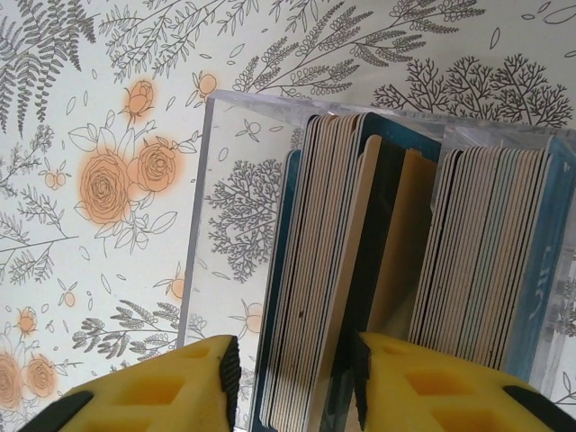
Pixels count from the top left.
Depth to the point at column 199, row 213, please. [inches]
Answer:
7.2 inches.
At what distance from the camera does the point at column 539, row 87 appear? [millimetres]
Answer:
125 millimetres.
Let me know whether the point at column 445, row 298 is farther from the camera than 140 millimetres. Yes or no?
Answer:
No.
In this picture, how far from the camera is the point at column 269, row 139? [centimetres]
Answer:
16.5 centimetres.
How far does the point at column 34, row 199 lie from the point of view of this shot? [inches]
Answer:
9.1 inches.
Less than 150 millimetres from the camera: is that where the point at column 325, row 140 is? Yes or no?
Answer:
Yes.
